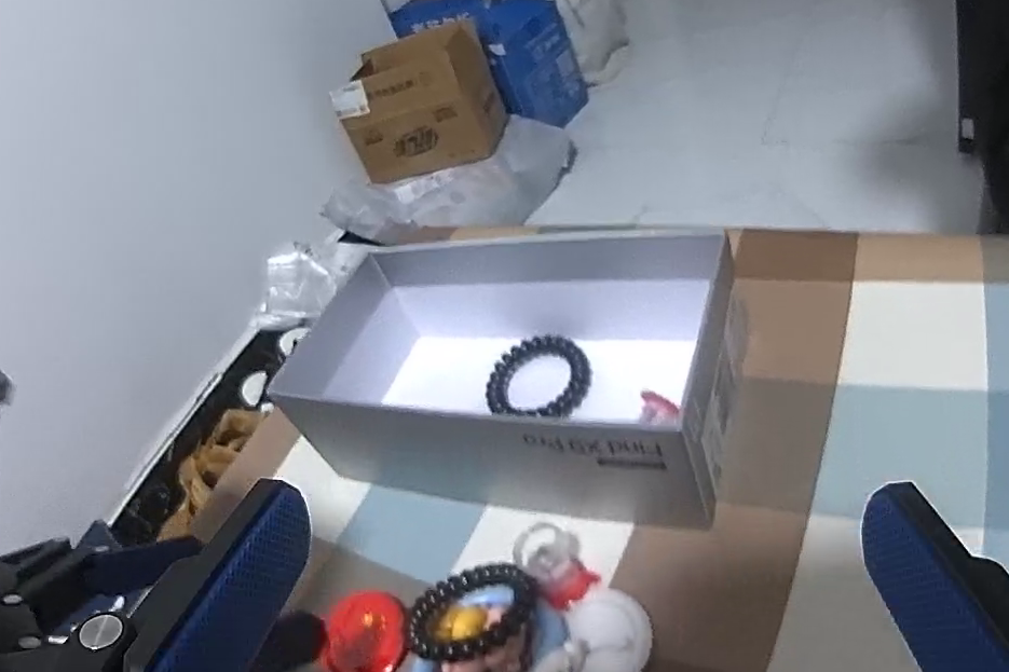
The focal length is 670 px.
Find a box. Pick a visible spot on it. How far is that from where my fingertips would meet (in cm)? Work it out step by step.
Where the fingertips would meet: pixel (594, 476), depth ≈ 12.9 cm
Box: pixel (423, 373), depth ≈ 33.3 cm
Ahead = object depth − fingertip depth = 33.3 − 12.9 = 20.4 cm
Right of the fingertips ≈ -8.6 cm
Down from the fingertips ≈ 0.5 cm
Total distance = √(ahead² + right² + down²) = √(20.4² + (-8.6)² + 0.5²) = 22.1 cm
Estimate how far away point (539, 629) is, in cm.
20.2
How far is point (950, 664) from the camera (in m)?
0.069
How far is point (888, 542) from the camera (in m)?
0.092
